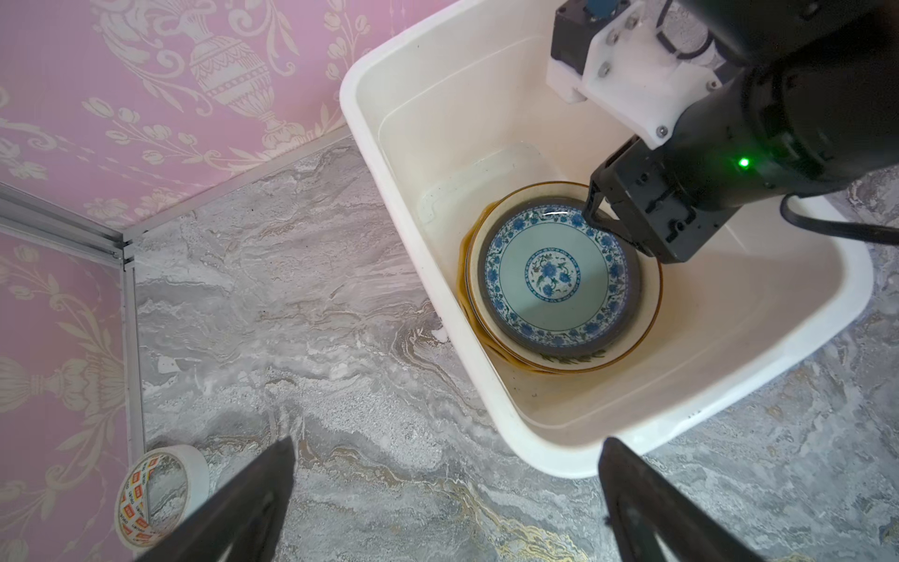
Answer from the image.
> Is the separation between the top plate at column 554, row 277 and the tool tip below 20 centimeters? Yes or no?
no
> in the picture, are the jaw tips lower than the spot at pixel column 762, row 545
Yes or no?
no
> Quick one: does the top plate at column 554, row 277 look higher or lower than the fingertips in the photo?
higher
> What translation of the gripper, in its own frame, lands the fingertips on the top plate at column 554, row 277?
right by 11.3 centimeters / down by 5.7 centimeters / forward by 22.2 centimeters
